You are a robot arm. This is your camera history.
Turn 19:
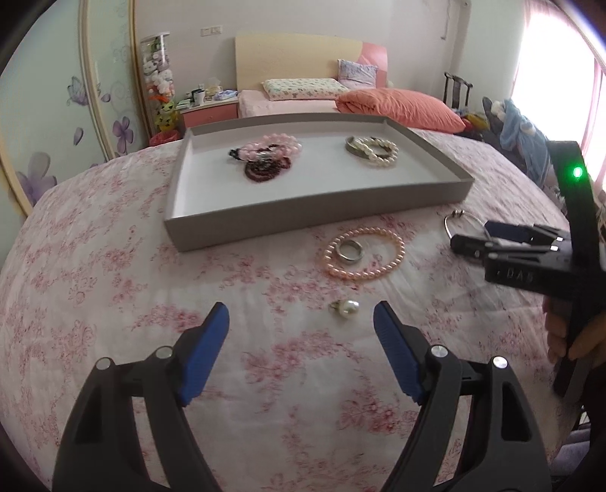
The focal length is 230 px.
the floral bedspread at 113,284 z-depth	140 millimetres
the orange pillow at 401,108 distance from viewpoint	975 millimetres
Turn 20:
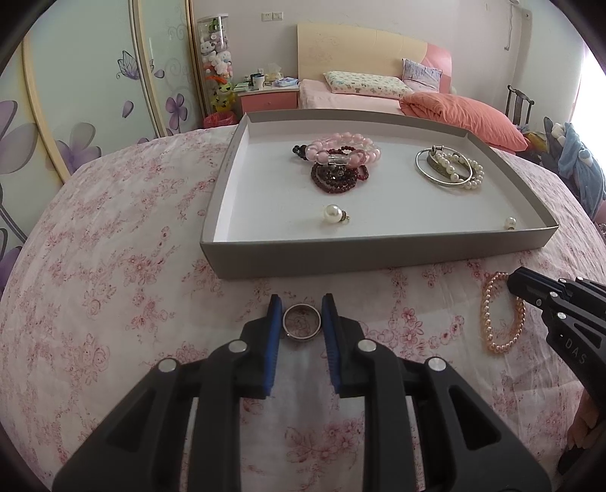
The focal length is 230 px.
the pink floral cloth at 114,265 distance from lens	142 millimetres
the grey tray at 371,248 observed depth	120 millimetres
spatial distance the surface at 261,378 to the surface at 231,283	79 millimetres
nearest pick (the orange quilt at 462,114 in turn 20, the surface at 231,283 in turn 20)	the surface at 231,283 in turn 20
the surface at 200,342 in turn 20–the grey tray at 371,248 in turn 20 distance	107 millimetres
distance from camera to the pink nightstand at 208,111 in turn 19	1459 millimetres
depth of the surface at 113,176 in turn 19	250 millimetres
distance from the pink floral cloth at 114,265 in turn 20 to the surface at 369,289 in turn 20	192 millimetres
